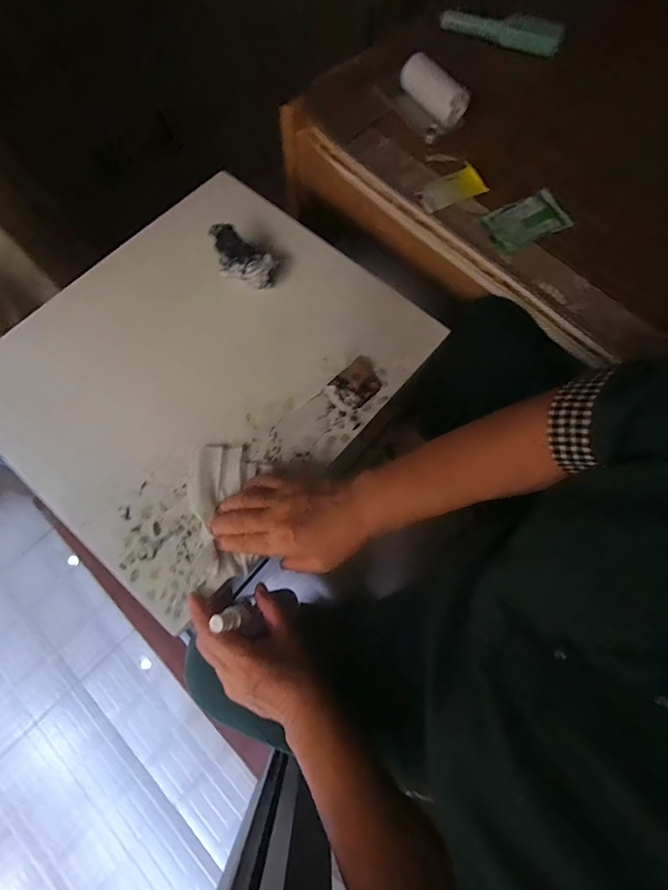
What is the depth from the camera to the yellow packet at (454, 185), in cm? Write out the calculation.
Edges: (422, 206), (481, 176)
Physical size across the line of sight ~ 8.7 cm
Apparent size = sqrt((481 - 422)**2 + (206 - 176)**2) = 66 px
Focal length ~ 430 px
Distance = focal length * physical size / apparent size = 430 * 8.7 / 66 = 56.7 cm
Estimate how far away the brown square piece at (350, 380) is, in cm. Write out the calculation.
Edges: (332, 402), (374, 366)
Physical size across the line of sight ~ 6.3 cm
Apparent size = sqrt((374 - 332)**2 + (402 - 366)**2) = 55 px
Distance = focal length * physical size / apparent size = 430 * 6.3 / 55 = 49.3 cm
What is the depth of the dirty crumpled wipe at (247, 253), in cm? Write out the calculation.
Edges: (209, 232), (275, 281)
Physical size across the line of sight ~ 9.8 cm
Apparent size = sqrt((275 - 209)**2 + (281 - 232)**2) = 82 px
Distance = focal length * physical size / apparent size = 430 * 9.8 / 82 = 51.4 cm
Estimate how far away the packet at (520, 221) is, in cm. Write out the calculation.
Edges: (489, 238), (561, 206)
Physical size across the line of sight ~ 10.3 cm
Apparent size = sqrt((561 - 489)**2 + (238 - 206)**2) = 79 px
Distance = focal length * physical size / apparent size = 430 * 10.3 / 79 = 56.1 cm
